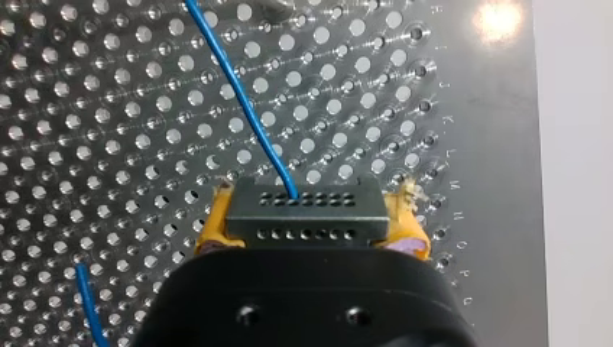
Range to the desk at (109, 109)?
26.5 cm
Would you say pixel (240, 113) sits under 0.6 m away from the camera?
yes
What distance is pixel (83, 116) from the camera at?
26.7 cm
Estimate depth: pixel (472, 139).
25.3 cm
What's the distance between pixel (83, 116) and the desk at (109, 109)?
1.8 cm
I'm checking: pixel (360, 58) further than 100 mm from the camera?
yes
